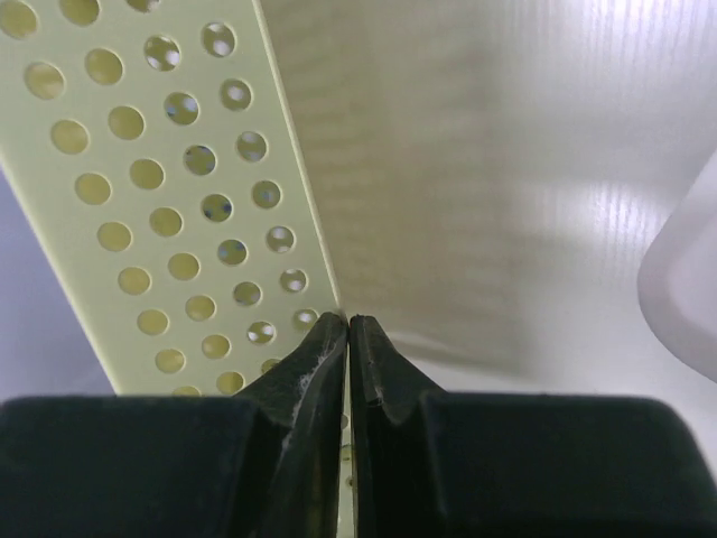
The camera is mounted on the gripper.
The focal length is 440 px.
Distance of the spot at column 208, row 44 from the lens? Report lengths in inches.
=> It's about 4.4in away.
Is there a perforated wall in this image?
=> yes
If I drew a straight line from the spot at column 198, row 67 to the spot at column 204, row 212, how long would it be? Report lengths in inches.
=> I get 1.5in.
